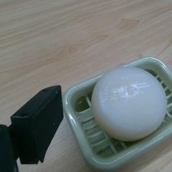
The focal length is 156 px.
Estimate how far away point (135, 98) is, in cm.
12.8
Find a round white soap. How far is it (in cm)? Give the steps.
Pixel: (127, 102)
Edges: (102, 76), (155, 129)
Apparent size = √((155 − 102)² + (129 − 76)²) = 75 px
Physical size ≈ 6.4 cm
Depth = focal length × physical size ÷ apparent size = 156 × 6.4 ÷ 75 = 13.3 cm
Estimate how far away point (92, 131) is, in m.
0.145
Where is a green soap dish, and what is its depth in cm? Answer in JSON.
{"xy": [122, 150], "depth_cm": 13.2}
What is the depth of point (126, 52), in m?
0.225
